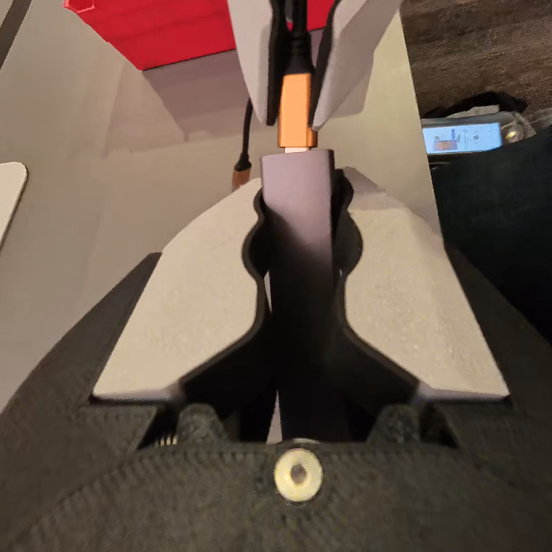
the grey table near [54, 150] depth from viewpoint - 45.0 cm
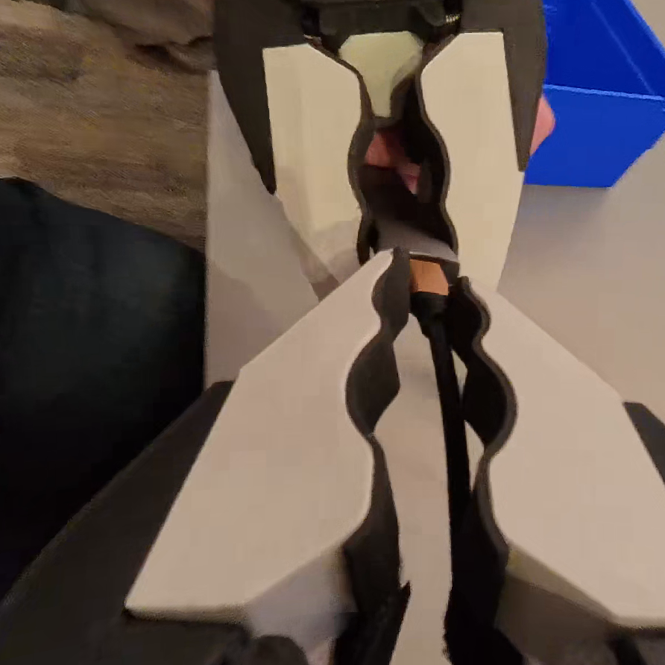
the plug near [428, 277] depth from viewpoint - 15.3 cm
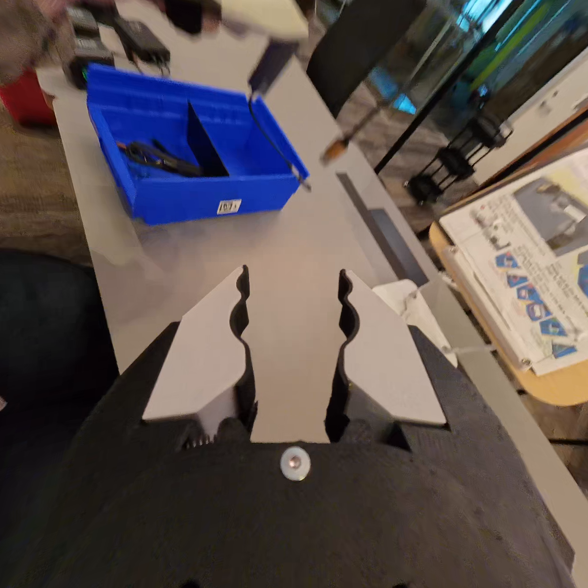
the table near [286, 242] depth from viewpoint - 50.1 cm
